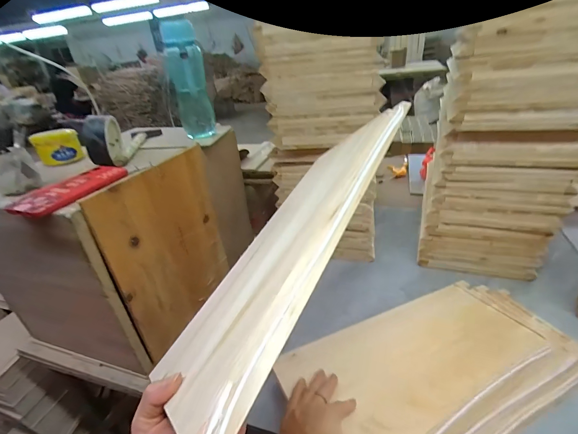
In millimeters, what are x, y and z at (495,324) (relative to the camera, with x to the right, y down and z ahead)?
(365, 190, 531)

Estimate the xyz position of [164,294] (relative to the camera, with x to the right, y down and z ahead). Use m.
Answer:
(-0.242, 0.150, 0.585)

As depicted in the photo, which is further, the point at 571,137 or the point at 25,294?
the point at 25,294

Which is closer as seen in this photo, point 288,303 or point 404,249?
point 288,303

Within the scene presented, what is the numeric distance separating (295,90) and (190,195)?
12.16 inches

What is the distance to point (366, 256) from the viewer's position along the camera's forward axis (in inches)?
31.38

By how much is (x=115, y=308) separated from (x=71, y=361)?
0.296 meters

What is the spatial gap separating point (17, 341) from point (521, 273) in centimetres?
138.2

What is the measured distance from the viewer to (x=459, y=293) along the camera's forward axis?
61.4cm

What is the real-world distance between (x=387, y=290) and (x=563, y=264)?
46.1 cm

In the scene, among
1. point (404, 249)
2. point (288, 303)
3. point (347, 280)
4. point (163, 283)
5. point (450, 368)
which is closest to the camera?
point (288, 303)

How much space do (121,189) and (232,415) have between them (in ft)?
1.313

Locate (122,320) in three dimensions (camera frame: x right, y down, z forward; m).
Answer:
(-0.288, 0.179, 0.520)

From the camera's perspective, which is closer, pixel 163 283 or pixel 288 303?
pixel 288 303

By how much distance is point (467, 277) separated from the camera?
732mm

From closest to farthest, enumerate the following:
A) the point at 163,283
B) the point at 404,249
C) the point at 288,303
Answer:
the point at 288,303 < the point at 163,283 < the point at 404,249

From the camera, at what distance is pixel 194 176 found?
63.1cm

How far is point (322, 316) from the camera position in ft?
2.128

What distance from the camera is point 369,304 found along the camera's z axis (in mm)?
694

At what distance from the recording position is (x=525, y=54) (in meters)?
0.486

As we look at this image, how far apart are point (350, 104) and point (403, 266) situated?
0.433 meters

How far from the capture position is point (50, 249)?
0.572 meters

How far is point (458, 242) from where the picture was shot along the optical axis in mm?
707
